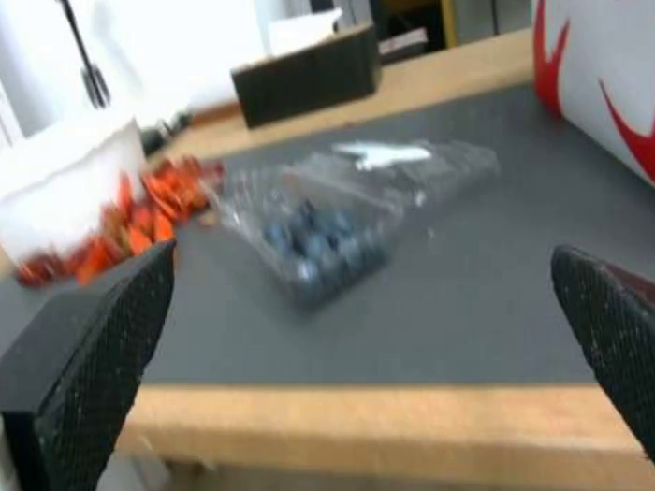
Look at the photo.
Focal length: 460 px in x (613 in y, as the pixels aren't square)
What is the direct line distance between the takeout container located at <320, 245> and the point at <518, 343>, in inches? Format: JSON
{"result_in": 6.1}
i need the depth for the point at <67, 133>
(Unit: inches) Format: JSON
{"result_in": 27.5}
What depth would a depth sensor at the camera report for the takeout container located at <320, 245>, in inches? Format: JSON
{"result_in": 13.7}
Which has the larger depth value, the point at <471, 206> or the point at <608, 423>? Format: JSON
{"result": "point at <471, 206>"}
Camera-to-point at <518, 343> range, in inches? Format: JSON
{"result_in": 9.8}
